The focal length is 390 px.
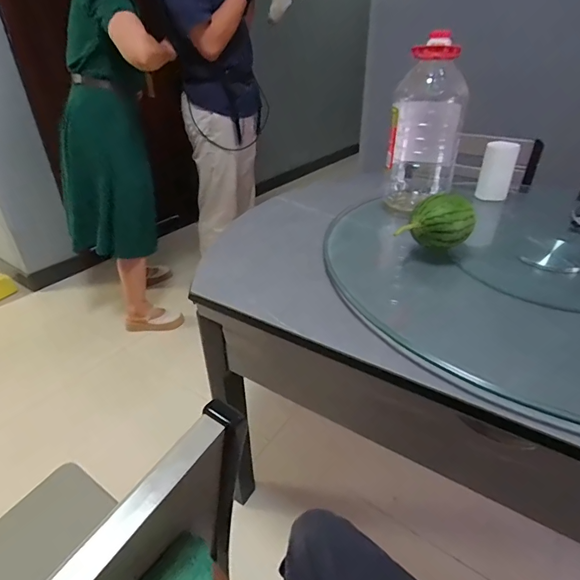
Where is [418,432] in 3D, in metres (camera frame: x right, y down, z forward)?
(0.192, 0.213, 0.588)

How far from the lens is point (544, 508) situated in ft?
1.757

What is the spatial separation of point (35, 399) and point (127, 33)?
1.266 metres

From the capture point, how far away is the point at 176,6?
1.190 meters

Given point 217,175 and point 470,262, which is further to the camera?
point 217,175

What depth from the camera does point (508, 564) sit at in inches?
36.82

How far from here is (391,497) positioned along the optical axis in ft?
3.459

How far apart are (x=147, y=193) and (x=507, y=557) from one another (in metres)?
1.642

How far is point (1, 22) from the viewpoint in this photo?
1.619m

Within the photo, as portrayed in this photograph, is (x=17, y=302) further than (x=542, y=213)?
Yes

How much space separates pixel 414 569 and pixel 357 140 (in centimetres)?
173.2

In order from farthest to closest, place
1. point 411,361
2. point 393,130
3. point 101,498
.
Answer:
point 393,130, point 101,498, point 411,361

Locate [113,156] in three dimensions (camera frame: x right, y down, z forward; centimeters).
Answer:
(-65.9, -50.1, 145.2)

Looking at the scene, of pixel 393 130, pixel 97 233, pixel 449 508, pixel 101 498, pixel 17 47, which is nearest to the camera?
pixel 101 498

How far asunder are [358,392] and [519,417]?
218 mm

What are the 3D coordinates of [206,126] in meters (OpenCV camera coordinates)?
(-0.304, -0.595, 1.414)

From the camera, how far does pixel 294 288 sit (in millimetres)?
681

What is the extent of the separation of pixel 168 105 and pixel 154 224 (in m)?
0.491

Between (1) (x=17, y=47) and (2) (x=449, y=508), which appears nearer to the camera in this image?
(2) (x=449, y=508)

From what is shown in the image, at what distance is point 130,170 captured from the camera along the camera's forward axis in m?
1.507

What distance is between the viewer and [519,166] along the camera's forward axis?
105.3 centimetres

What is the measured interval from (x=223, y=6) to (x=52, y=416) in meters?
1.512

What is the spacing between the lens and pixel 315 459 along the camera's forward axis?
1.111 metres
